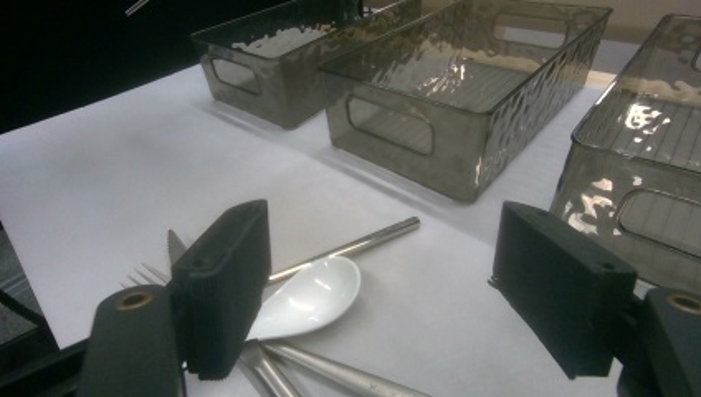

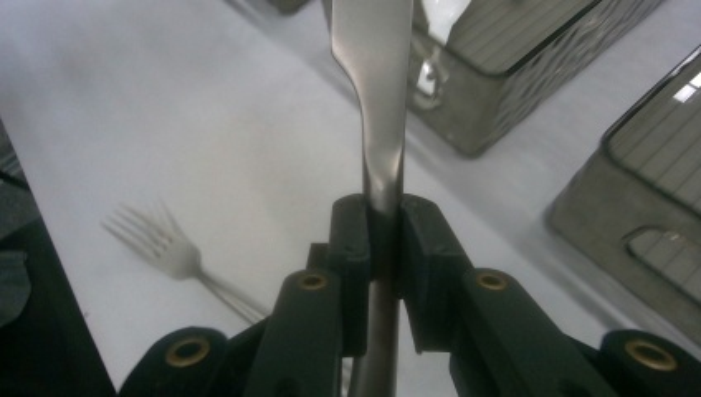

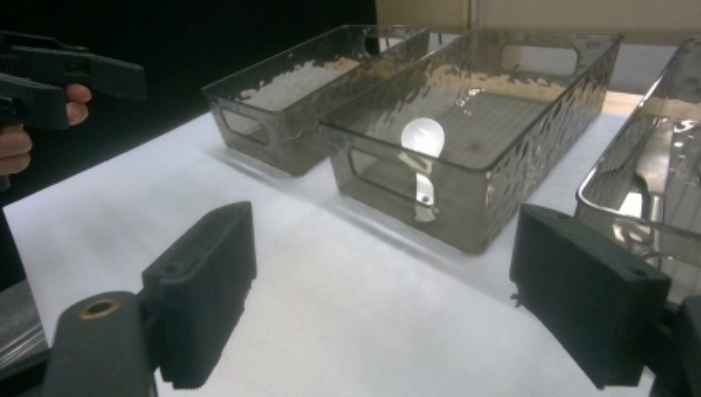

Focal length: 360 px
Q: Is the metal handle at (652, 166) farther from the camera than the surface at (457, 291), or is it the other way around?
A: The metal handle at (652, 166).
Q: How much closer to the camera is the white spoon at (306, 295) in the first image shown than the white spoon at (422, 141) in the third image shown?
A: 13.2cm.
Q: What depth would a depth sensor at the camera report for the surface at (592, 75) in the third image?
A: Approx. 30.2cm.
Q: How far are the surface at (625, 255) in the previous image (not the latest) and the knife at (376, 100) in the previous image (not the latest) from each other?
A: Approx. 15.8cm.
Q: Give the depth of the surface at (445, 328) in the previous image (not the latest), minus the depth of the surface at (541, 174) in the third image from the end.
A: -21.7cm.
